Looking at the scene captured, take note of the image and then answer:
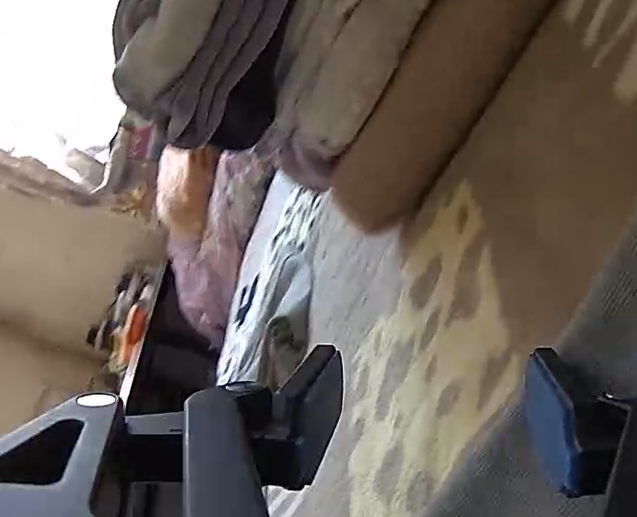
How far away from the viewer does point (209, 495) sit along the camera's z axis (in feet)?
0.242

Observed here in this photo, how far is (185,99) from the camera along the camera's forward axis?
12.56 inches

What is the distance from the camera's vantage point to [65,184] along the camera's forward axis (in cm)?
179.3

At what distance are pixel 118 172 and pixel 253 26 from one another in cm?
160.4

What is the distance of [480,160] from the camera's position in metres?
0.276

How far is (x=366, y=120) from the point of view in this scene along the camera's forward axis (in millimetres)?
321

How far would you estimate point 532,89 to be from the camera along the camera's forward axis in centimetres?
24.5

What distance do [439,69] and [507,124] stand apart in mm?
44

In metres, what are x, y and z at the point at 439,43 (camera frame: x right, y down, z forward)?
(0.050, -0.091, 0.274)

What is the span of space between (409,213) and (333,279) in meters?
0.128

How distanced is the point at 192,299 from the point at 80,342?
3.281 ft

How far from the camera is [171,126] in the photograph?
1.092ft

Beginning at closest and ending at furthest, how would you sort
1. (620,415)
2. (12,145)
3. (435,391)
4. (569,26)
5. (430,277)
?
(620,415) → (569,26) → (435,391) → (430,277) → (12,145)

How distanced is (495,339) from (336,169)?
0.159 meters

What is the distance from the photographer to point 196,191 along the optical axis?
1492 millimetres

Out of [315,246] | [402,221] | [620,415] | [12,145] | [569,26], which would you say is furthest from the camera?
[12,145]

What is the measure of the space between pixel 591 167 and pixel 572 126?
0.076ft

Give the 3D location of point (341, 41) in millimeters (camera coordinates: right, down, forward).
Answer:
(9, -97, 295)

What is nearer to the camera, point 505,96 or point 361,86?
point 505,96

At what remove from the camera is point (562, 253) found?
19.1 centimetres

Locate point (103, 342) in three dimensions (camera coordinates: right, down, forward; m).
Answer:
(-0.767, 0.301, 2.330)

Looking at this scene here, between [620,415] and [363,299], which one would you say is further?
[363,299]

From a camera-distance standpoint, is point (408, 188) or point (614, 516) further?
point (408, 188)
